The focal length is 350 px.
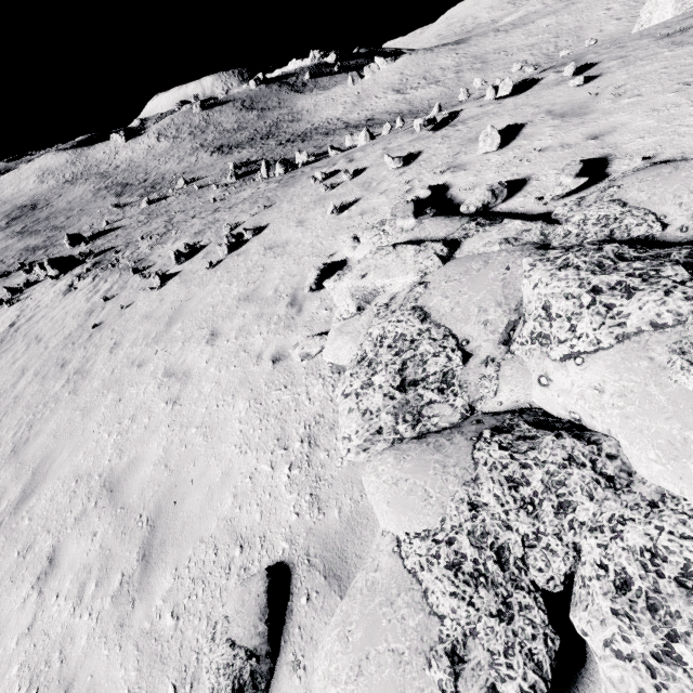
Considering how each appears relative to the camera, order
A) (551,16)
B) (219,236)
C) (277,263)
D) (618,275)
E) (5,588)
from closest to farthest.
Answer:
1. (618,275)
2. (5,588)
3. (277,263)
4. (219,236)
5. (551,16)

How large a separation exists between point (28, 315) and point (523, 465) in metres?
22.2

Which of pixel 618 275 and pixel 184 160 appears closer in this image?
pixel 618 275

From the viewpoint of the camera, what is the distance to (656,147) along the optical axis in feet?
14.7

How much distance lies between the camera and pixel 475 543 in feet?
7.84

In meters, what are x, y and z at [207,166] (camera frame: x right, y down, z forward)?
(-22.26, -28.84, 55.44)

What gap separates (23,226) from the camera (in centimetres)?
5406

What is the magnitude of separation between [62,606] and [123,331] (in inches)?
284

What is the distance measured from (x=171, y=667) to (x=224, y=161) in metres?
62.9

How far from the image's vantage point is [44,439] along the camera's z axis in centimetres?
736

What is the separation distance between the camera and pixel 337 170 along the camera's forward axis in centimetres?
1187

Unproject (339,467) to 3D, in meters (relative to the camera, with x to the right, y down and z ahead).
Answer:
(-0.07, 1.27, 3.63)

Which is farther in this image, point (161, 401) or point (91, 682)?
point (161, 401)

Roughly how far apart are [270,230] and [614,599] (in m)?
10.3

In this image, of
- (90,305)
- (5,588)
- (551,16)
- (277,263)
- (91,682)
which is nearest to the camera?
(91,682)

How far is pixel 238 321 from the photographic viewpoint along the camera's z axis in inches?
274

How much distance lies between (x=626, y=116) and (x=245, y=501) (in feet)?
25.4

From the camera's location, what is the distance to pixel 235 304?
7.62 m

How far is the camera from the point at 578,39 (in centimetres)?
4559

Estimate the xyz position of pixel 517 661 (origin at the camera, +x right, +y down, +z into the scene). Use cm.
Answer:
(99, 182, 201)

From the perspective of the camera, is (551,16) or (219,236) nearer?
(219,236)

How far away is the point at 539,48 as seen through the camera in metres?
49.0

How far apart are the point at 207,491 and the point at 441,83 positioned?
68.8 m
